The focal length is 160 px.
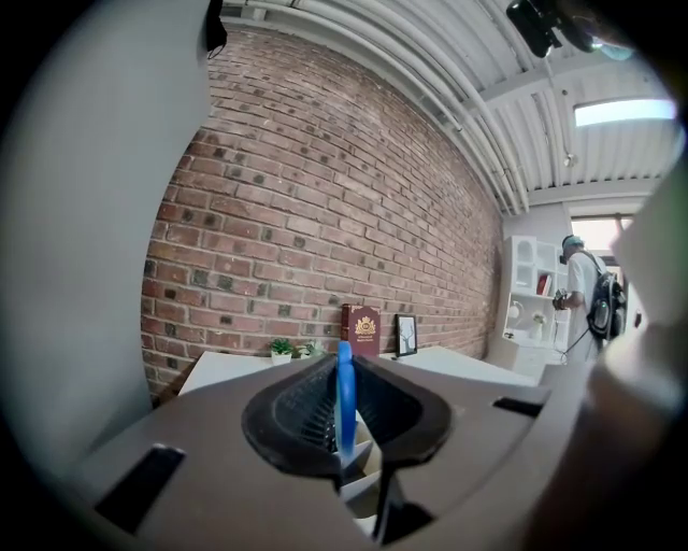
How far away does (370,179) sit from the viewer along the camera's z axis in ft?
2.25

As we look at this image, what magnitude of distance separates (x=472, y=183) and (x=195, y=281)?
2.31m

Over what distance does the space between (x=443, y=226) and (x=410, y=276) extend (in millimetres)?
502

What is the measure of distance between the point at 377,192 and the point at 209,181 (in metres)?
0.68

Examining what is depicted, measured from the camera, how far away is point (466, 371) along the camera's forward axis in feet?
1.91

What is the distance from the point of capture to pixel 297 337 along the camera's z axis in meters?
0.55

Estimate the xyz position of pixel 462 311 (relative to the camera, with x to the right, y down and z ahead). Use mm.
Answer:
(1008, 310, 1181)

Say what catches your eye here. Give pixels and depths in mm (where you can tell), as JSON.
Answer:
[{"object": "container", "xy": [361, 481]}, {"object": "blue handle", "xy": [345, 394], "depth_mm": 87}, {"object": "person", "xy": [586, 293]}]

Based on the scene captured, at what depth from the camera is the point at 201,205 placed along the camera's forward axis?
38.9cm

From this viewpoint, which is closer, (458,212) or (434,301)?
(434,301)

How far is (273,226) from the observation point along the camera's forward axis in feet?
1.65

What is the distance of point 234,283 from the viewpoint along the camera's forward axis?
1.483ft

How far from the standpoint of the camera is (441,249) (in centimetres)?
97.0

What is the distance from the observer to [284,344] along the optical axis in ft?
1.54

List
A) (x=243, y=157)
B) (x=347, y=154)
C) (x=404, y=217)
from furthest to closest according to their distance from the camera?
(x=404, y=217) → (x=347, y=154) → (x=243, y=157)

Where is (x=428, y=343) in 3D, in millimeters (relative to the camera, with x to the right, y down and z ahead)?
(548, 446, 937)

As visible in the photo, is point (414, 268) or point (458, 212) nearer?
point (414, 268)

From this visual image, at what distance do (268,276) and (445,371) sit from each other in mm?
815
